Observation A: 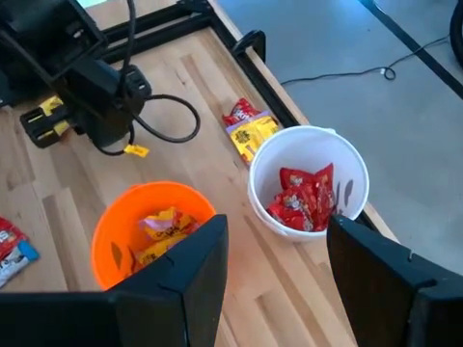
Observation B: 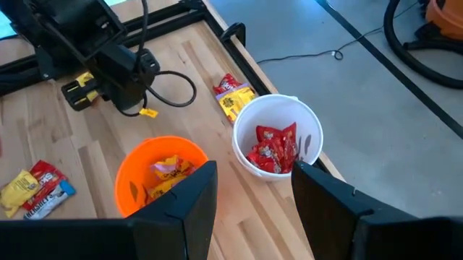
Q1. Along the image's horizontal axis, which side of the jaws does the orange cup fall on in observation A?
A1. left

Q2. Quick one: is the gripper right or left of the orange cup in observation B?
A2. right

